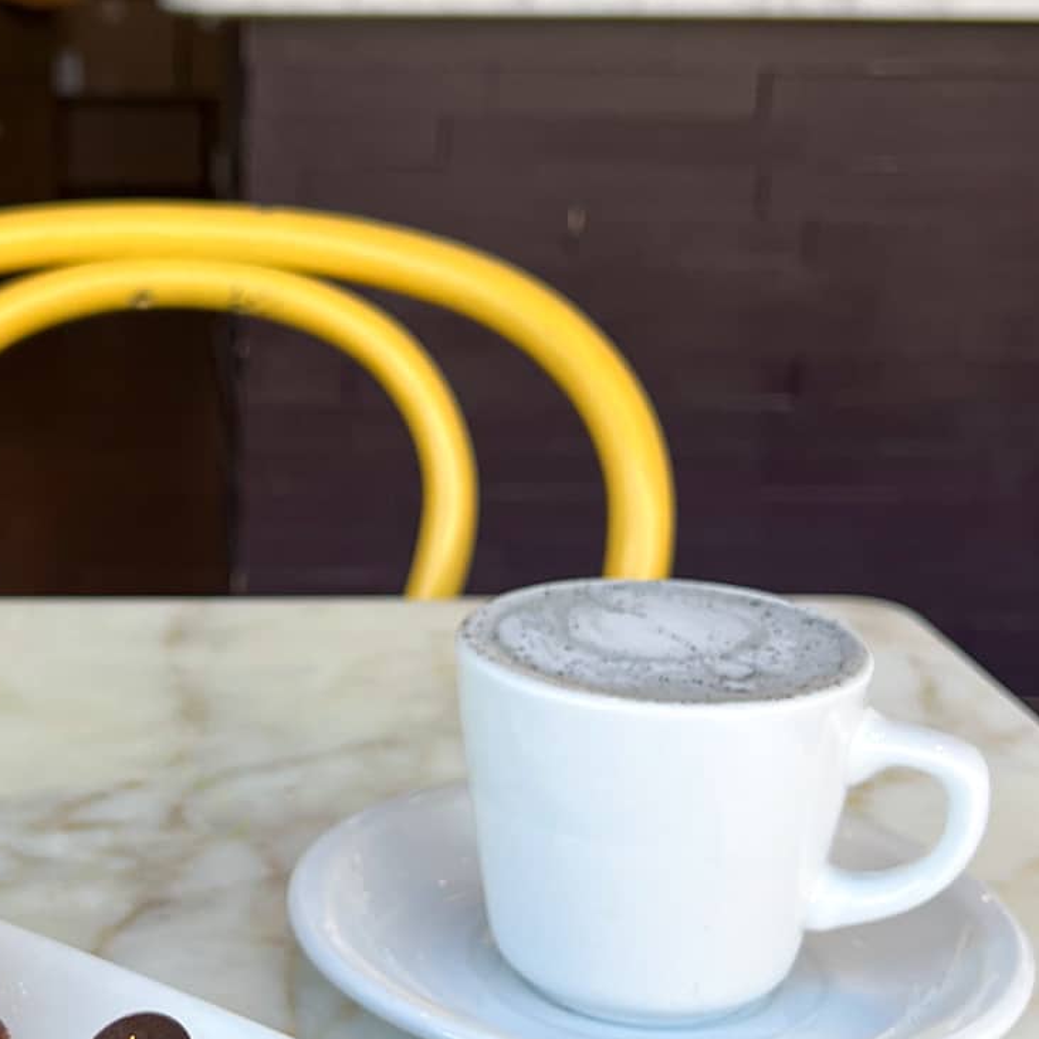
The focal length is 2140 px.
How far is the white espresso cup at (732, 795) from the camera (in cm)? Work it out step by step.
Endpoints: (469, 798), (990, 798)
Actual span ≈ 15.6 cm
Span in pixels = 990 − 469 = 521 px
Depth = focal length × actual span ÷ span in pixels = 2140 × 15.6 ÷ 521 = 64.1 cm
